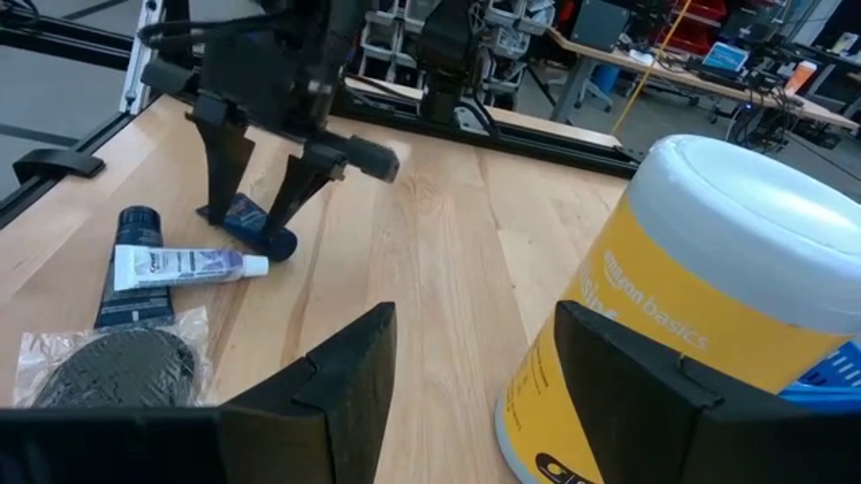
The fingertips would draw level with the tall yellow wipes canister seen at (700, 309) after a forward move of 5.4cm.
Laterally, the tall yellow wipes canister seen at (700, 309) lies away from the gripper tips by 9.4cm right.
